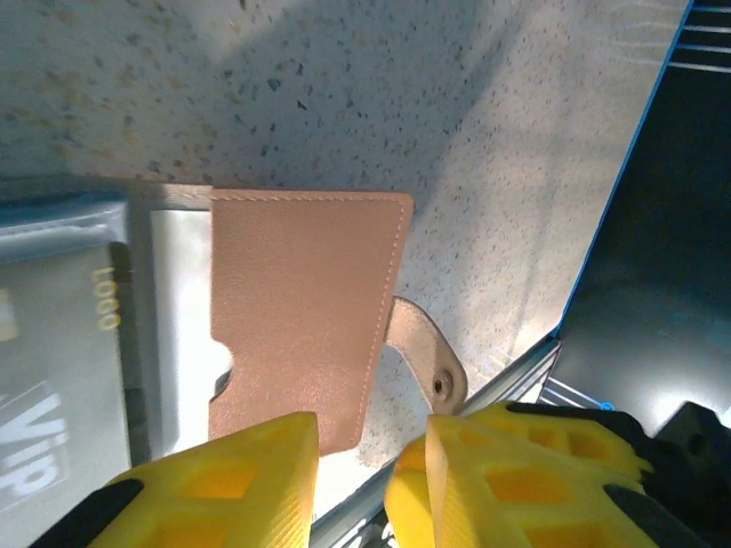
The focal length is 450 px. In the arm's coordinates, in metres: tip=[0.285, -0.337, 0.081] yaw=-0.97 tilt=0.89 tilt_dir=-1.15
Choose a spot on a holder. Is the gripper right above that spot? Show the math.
Holder: at (303, 308)
Spot straight below the gripper: (213, 319)
Gap right in the picture ≈ 0.022 m
Gap up in the picture ≈ -0.004 m
Picture right, in the arm's axes = (cos(yaw), sin(yaw)) = (cos(-0.97), sin(-0.97)) = (0.565, -0.825)
Picture up, in the arm's axes = (-sin(yaw), cos(yaw)) = (0.825, 0.565)
Move = gap right × picture right + gap up × picture up = 0.022 × (0.565, -0.825) + (-0.004) × (0.825, 0.565) = (0.009, -0.020) m
Goal = tip + move = (0.285, -0.337) + (0.009, -0.020) = (0.294, -0.357) m
Distance to move = √(0.009² + (-0.020)²) = 0.022 m
Lined up (within 0.02 m)? 0.022 ≥ 0.02, so no
